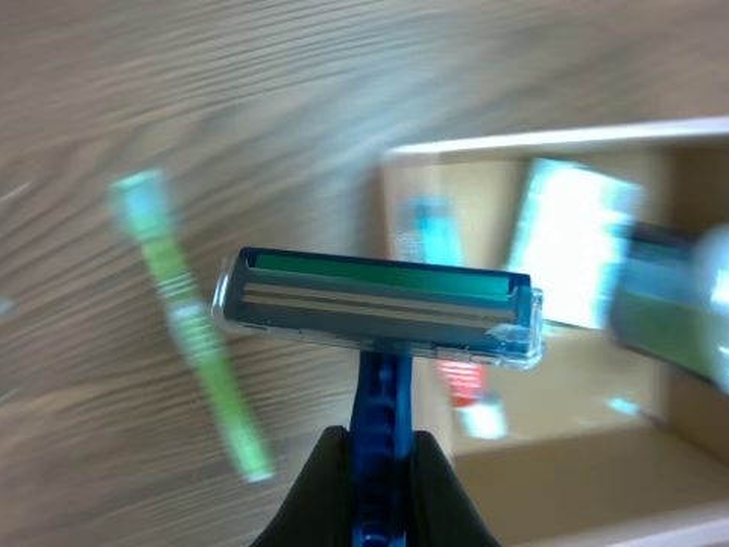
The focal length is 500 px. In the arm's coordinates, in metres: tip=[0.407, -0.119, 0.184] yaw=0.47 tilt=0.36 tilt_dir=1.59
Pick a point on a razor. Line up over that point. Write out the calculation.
Razor: at (400, 310)
Where the gripper would land: (382, 449)
Offset right in the picture ≈ 0.000 m
Offset up in the picture ≈ 0.029 m
Picture right, in the arm's axes = (cos(yaw), sin(yaw)) = (cos(0.47), sin(0.47)) = (0.892, 0.453)
Picture up, in the arm's axes = (-sin(yaw), cos(yaw)) = (-0.453, 0.892)
Move = offset right × picture right + offset up × picture up = 0.000 × (0.892, 0.453) + 0.029 × (-0.453, 0.892) = (-0.013, 0.026) m
Target = tip + move = (0.407, -0.119) + (-0.013, 0.026) = (0.394, -0.093) m
Length of the move = √((-0.013)² + 0.026²) = 0.029 m
Lined up already (within 0.02 m)? 0.029 ≥ 0.02, so no
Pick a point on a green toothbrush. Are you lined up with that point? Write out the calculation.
Green toothbrush: at (138, 202)
Where the gripper would land: (382, 449)
Offset right in the picture ≈ -0.102 m
Offset up in the picture ≈ 0.047 m
Picture right, in the arm's axes = (cos(yaw), sin(yaw)) = (cos(0.47), sin(0.47)) = (0.892, 0.453)
Picture up, in the arm's axes = (-sin(yaw), cos(yaw)) = (-0.453, 0.892)
Move = offset right × picture right + offset up × picture up = -0.102 × (0.892, 0.453) + 0.047 × (-0.453, 0.892) = (-0.112, -0.004) m
Target = tip + move = (0.407, -0.119) + (-0.112, -0.004) = (0.295, -0.123) m
Length of the move = √((-0.112)² + (-0.004)²) = 0.112 m
Lined up (within 0.02 m)? 0.112 ≥ 0.02, so no
